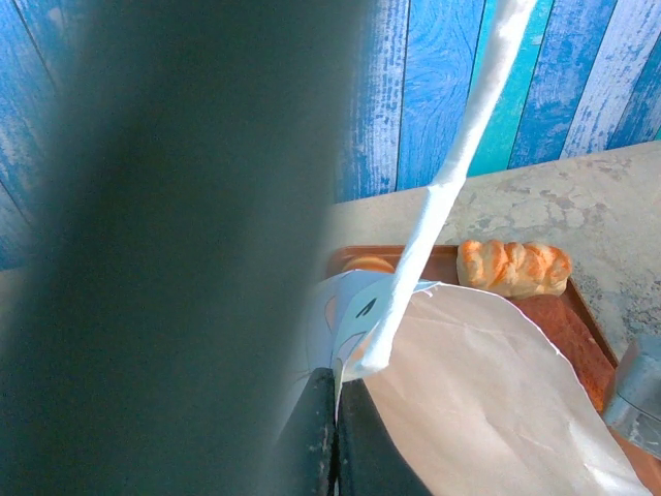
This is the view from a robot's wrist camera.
Q: If I'm looking through this camera, how far away is the brown tray seen at (591,319)?
A: around 39.4 centimetres
Q: what depth is the spot at (432,147) at
A: around 57.2 centimetres
